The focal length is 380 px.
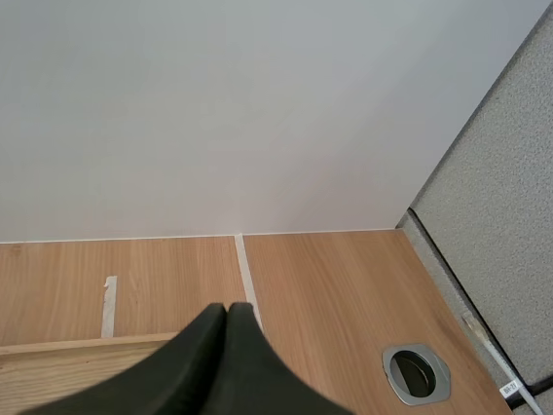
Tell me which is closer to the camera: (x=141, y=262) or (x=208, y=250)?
(x=141, y=262)

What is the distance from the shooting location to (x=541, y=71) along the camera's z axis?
14.88 inches

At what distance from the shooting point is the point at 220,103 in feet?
1.232

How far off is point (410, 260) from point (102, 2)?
498 millimetres

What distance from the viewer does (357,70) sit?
380 mm

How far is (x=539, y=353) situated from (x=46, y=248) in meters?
0.577

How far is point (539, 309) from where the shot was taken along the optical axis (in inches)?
15.47

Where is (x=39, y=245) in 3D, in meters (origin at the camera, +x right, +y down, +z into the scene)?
(-0.295, 0.047, 0.462)

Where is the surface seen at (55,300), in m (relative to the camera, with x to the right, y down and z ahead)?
(-0.247, 0.104, 0.414)

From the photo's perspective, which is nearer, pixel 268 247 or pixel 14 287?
pixel 14 287

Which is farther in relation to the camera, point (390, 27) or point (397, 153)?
point (397, 153)

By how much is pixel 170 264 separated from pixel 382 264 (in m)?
0.299

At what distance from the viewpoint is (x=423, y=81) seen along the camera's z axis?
407 millimetres

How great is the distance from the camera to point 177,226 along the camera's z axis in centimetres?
50.0

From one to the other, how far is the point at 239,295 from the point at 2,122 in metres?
0.304

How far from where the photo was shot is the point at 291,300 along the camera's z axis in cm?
47.7

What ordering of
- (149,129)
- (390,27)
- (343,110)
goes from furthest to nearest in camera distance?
(343,110)
(149,129)
(390,27)

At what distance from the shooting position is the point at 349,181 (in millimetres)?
506

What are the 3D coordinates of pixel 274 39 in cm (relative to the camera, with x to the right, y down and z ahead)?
(-0.2, -14.9, 33.7)

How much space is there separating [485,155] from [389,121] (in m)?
0.124

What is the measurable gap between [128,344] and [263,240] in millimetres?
231

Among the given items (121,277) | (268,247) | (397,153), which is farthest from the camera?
(268,247)

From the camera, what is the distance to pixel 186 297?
45.1 centimetres
